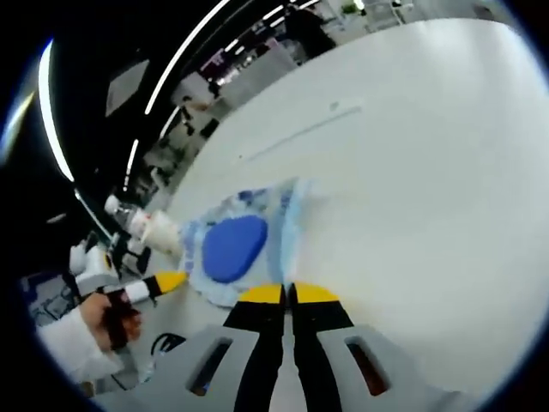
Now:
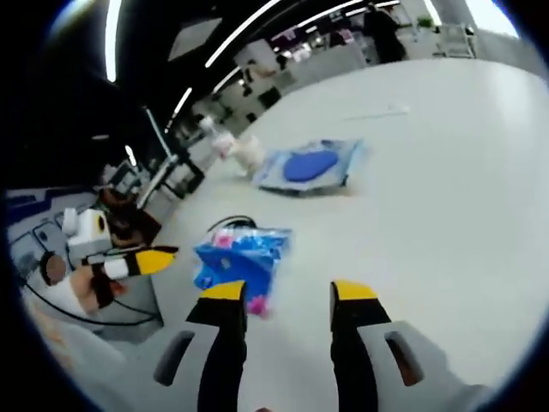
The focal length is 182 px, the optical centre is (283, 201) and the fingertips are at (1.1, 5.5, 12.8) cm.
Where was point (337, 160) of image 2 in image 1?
[266, 237]
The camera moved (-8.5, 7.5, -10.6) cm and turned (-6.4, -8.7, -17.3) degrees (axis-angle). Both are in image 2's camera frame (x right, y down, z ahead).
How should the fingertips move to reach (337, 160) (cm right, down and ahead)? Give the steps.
In image 1: (266, 237)
Lens distortion: small
Corrected for the turn = (266, 237) rotated by (6.4, 8.7, 17.3) degrees = (287, 214)
Disparity in y = 214 − 160 = 54 px
Pixels from centre = 214 − 201 = 13 px
Depth = (focal length × move down − pixels from centre × move ahead) / disparity = (182 × 7.5 − 13 × (-10.6)) / 54 = (1365 − (-137.8)) / 54 = 1502.8 / 54 = 27.8 cm
Right of the camera ≈ 8.7 cm
Down from the camera ≈ -6.5 cm
Offset = (right, down, depth) − fingertips = (8.7, -6.5, 27.8) − (1.1, 5.5, 12.8) = (7.6, -12.0, 15.0) cm
If I closed now, would that point be between the fingertips? no
